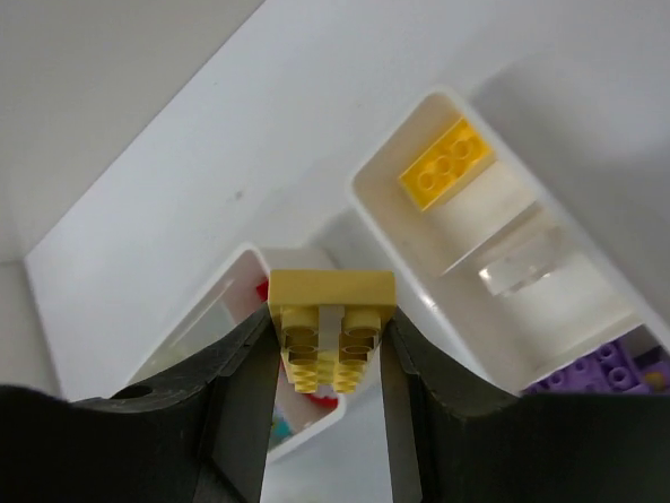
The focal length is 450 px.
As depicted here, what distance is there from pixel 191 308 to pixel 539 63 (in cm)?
31.7

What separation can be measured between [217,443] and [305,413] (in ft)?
1.017

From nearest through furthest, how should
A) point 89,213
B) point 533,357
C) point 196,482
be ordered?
point 196,482 → point 533,357 → point 89,213

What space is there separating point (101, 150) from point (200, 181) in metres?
0.169

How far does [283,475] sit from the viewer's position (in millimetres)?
465

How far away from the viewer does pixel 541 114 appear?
0.284 metres

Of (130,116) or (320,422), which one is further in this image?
(130,116)

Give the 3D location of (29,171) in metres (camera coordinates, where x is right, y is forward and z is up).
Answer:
(-0.375, 0.551, 0.099)

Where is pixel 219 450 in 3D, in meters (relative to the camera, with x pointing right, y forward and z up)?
(-0.020, 0.077, -0.035)

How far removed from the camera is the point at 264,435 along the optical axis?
0.116m

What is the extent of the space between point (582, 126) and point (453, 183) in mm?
85

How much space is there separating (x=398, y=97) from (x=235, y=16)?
19.1cm

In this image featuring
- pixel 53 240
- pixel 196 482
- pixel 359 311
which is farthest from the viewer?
pixel 53 240

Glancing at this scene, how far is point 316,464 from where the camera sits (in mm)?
435

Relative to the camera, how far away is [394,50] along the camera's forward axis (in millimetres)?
341

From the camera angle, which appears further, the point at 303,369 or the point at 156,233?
the point at 156,233

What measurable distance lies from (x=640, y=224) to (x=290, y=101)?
294mm

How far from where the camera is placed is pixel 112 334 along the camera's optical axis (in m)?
0.647

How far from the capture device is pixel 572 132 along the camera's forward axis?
10.80 inches

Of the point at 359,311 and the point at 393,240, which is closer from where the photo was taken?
the point at 359,311

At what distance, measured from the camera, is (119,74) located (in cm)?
44.0

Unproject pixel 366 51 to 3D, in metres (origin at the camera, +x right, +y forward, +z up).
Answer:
(0.025, 0.355, 0.160)

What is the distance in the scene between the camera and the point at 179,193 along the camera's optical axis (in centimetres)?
51.9
